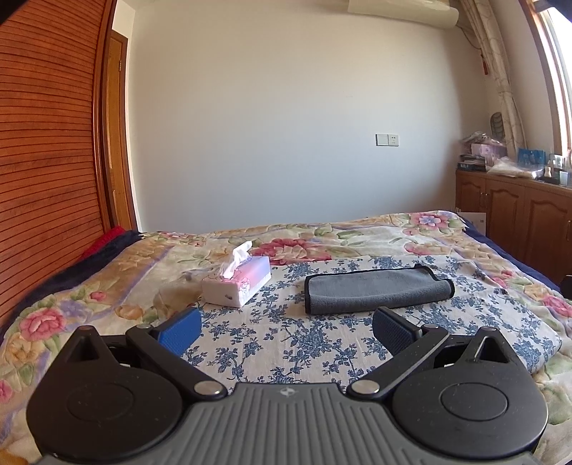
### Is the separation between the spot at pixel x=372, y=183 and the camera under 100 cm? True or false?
false

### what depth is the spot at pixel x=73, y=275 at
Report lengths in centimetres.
57.8 cm

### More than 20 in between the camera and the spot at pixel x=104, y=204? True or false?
true

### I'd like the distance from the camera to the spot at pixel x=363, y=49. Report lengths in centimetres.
146.4 cm

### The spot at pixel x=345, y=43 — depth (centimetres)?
145.4 cm

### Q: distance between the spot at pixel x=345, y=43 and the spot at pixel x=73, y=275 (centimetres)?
204.4 cm

